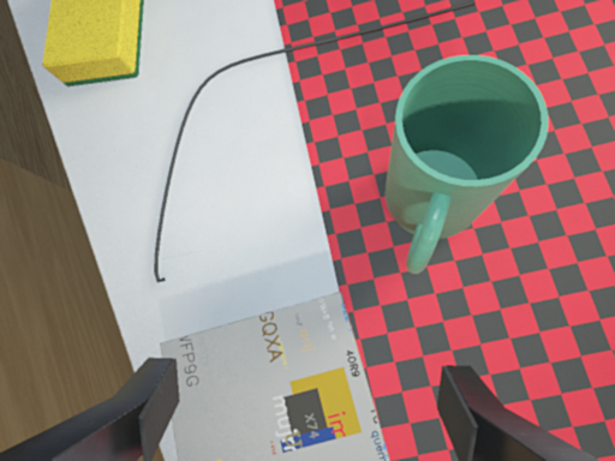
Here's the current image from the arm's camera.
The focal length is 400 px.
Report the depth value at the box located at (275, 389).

About 25.5 centimeters

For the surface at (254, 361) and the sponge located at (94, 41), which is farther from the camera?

The sponge located at (94, 41)

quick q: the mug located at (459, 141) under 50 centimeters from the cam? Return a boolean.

True

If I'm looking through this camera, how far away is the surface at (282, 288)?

About 29.9 centimeters

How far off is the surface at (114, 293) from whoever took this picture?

About 31.6 centimeters

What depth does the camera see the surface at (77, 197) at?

About 34.2 centimeters

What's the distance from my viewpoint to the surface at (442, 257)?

About 28.7 centimeters

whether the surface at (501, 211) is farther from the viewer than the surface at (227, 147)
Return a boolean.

False

